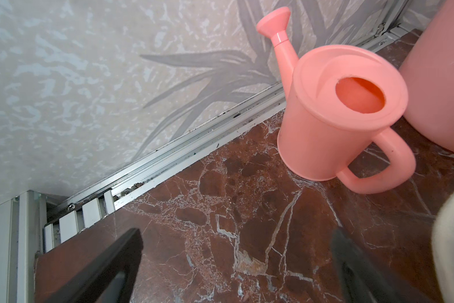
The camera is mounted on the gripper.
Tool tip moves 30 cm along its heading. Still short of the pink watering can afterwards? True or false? false
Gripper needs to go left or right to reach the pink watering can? right
